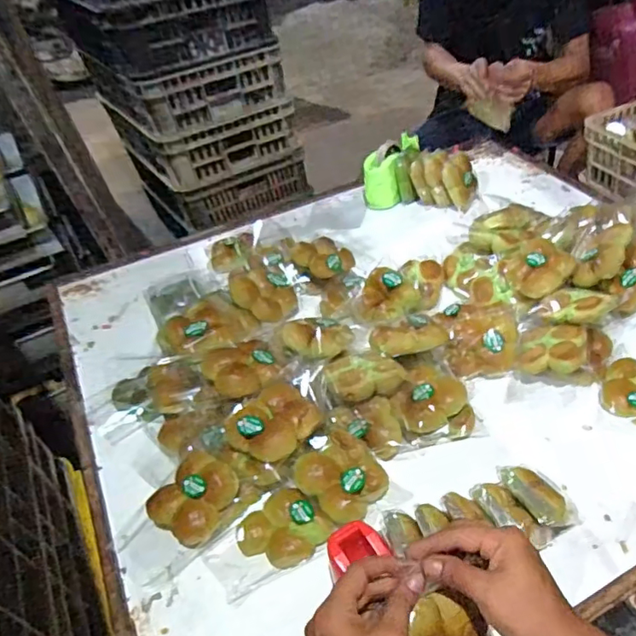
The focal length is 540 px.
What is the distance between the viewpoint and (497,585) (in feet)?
1.11

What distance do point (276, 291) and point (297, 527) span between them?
1.763 ft

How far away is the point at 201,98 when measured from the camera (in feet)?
5.41

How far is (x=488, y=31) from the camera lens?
1.49 meters

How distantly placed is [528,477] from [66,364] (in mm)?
909

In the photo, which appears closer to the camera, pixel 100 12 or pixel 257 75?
pixel 100 12

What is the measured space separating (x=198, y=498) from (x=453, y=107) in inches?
53.16

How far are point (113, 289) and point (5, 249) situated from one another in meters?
0.23

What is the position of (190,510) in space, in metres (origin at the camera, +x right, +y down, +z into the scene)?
(-0.168, 0.265, 0.745)

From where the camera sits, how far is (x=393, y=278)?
40.55 inches

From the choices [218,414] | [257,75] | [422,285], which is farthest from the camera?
[257,75]

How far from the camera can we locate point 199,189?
1.74 m

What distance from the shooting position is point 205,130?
168.3cm

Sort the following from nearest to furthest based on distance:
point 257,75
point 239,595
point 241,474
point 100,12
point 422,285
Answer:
point 239,595 < point 241,474 < point 422,285 < point 100,12 < point 257,75

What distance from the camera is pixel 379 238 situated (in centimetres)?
127.7

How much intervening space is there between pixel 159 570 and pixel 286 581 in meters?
0.18

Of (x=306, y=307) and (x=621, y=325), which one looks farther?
(x=306, y=307)

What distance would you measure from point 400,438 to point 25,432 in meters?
0.54

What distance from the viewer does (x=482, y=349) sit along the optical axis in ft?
2.87

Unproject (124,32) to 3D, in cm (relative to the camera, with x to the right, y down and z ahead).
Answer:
(-41.0, -62.2, 152.6)

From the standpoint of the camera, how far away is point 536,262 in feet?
3.08

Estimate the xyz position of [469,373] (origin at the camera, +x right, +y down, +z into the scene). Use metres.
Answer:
(0.257, 0.095, 0.880)
